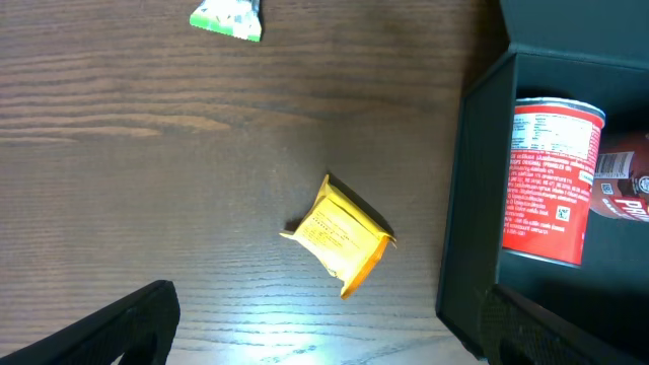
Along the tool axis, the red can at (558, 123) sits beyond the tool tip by 129 millimeters.
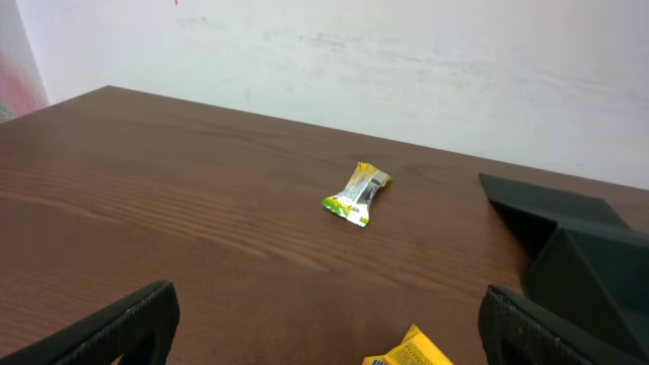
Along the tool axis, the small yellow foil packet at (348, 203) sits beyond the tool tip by 272 millimeters.
